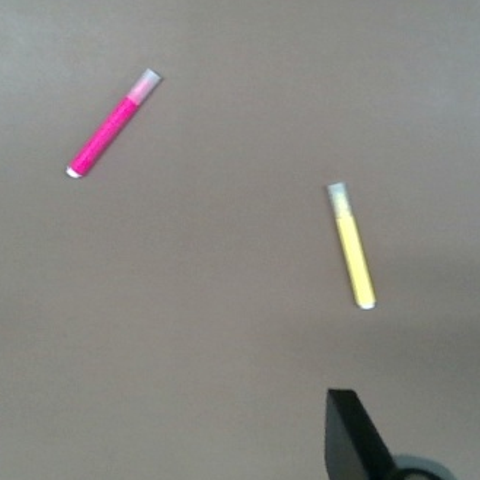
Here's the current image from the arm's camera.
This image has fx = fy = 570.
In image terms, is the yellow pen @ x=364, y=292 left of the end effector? no
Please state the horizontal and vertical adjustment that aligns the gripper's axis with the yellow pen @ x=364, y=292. You'd move 17.7 centimetres right and 8.5 centimetres down.
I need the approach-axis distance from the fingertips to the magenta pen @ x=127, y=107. The magenta pen @ x=127, y=107: 41.3 centimetres.
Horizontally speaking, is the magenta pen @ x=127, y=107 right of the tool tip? no
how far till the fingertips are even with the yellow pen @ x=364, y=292 40.0 centimetres more.
